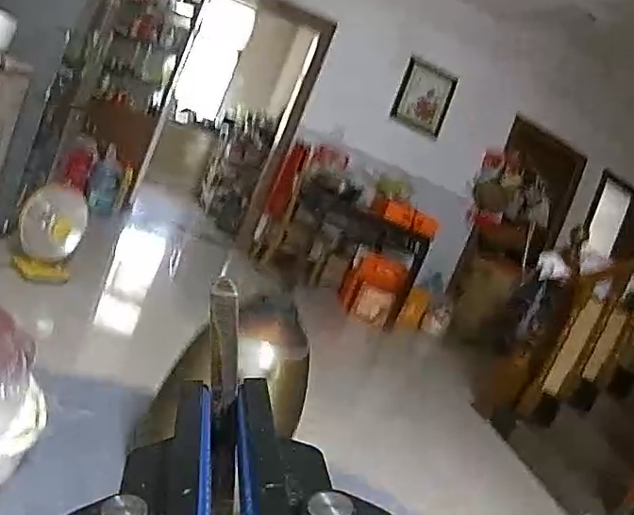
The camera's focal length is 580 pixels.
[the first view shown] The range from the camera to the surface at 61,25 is 2.44 metres.
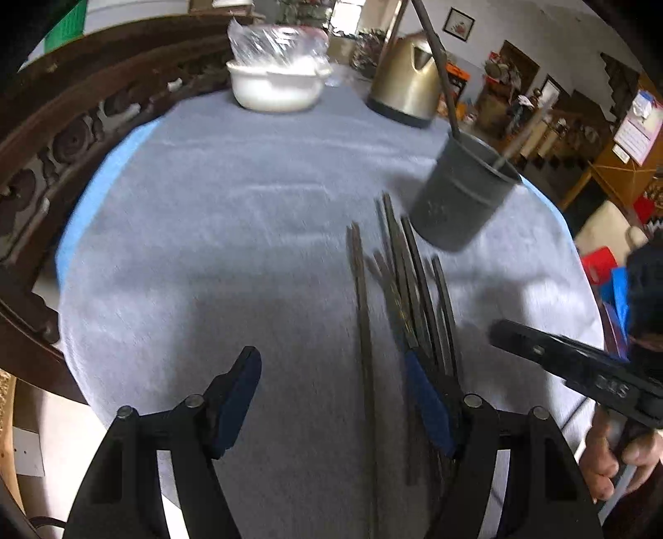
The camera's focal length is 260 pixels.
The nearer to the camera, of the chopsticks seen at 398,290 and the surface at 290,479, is the surface at 290,479.
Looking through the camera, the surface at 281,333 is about 0.16 metres away.
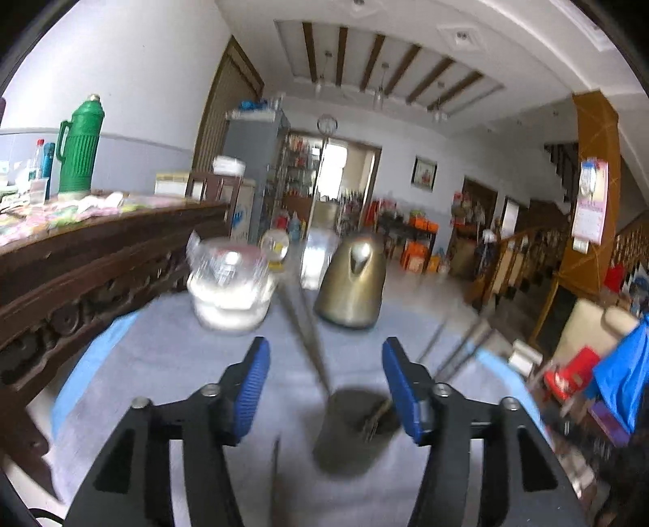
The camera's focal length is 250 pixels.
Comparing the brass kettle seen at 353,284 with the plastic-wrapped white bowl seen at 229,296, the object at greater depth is the brass kettle.
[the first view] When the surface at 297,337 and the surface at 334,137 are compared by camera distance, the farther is the surface at 334,137.
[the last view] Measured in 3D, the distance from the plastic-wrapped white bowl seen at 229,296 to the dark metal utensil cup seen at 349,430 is 0.31 metres.
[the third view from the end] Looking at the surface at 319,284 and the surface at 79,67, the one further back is the surface at 319,284.
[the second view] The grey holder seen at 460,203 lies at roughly 0.19 metres from the camera.
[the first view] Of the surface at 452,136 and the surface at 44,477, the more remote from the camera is the surface at 452,136.
